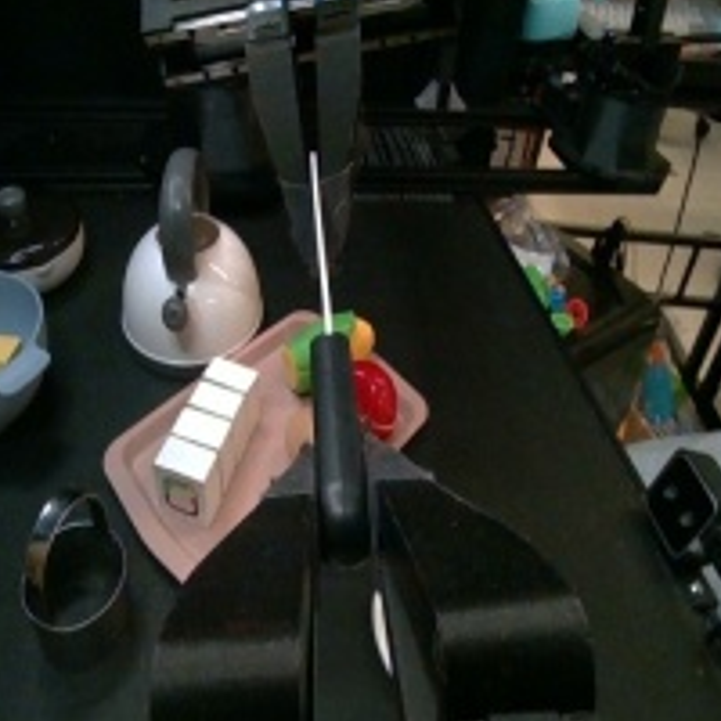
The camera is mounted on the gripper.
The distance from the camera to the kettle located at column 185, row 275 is 44 centimetres.
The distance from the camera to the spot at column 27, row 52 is 69 centimetres.
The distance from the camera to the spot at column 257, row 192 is 64 centimetres.
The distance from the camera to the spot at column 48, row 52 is 69 centimetres.
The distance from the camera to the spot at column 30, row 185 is 62 centimetres.
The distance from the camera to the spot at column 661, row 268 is 149 centimetres.
